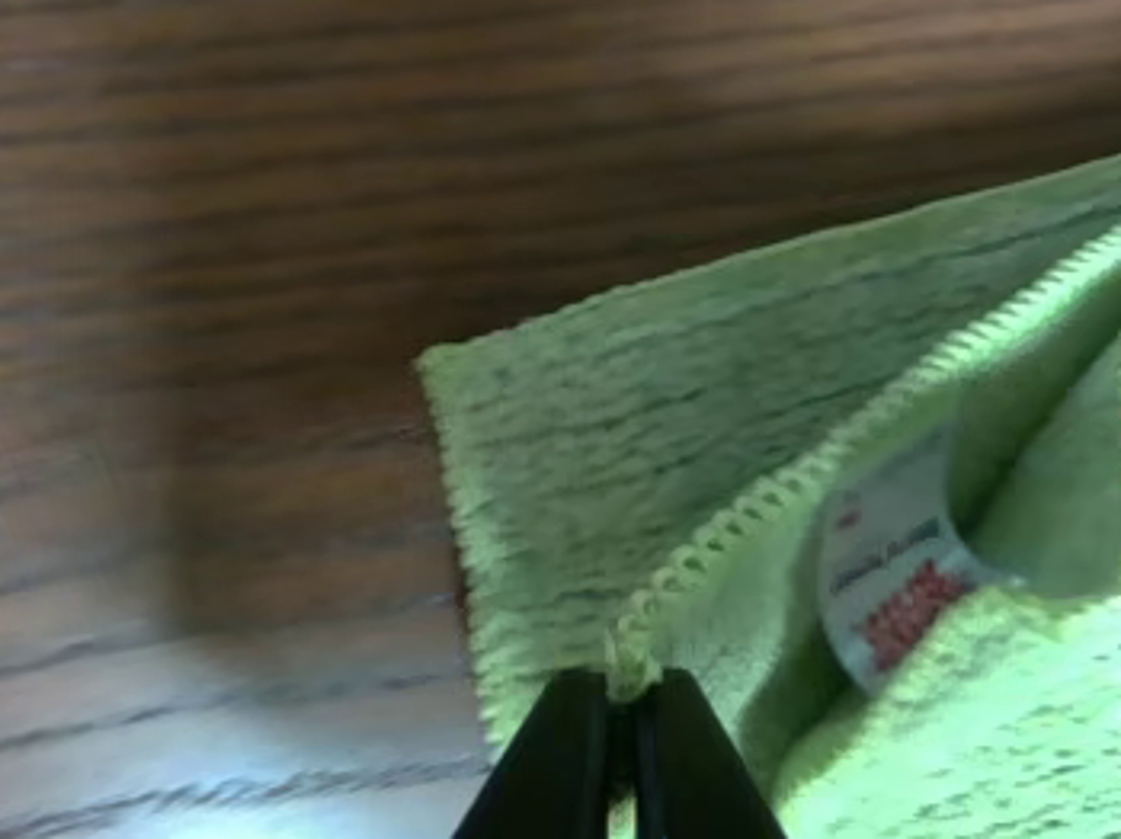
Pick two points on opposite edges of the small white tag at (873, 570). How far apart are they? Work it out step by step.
True size ≈ 1.8 cm
Edges: (821, 589), (957, 541)
Size in pixels = √((957 - 821)² + (589 - 541)²) = 144 px
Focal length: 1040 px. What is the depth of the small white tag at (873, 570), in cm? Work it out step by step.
Distance from the camera = focal length × true size / size in pixels = 1040 × 1.8 / 144 = 13.0 cm
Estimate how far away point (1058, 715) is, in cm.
13.5
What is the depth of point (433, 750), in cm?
14.1
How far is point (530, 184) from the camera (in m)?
0.142
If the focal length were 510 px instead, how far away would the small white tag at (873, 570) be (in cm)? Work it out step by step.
Distance from the camera = focal length × true size / size in pixels = 510 × 1.8 / 144 = 6.4 cm
